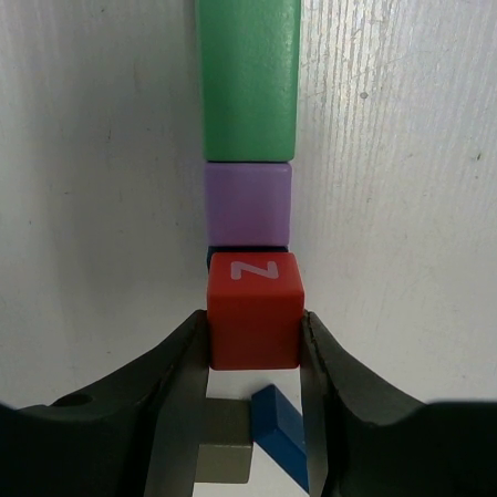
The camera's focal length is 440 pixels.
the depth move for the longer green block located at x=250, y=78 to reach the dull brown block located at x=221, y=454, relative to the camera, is farther
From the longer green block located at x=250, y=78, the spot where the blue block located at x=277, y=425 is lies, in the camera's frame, 1 cm right, 13 cm down and 7 cm forward.
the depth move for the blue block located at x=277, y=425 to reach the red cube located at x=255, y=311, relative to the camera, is closer
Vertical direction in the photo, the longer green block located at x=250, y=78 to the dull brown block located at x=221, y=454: down.
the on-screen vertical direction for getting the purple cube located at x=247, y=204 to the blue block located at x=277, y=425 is down
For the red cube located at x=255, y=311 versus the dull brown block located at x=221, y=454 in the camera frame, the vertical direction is up.
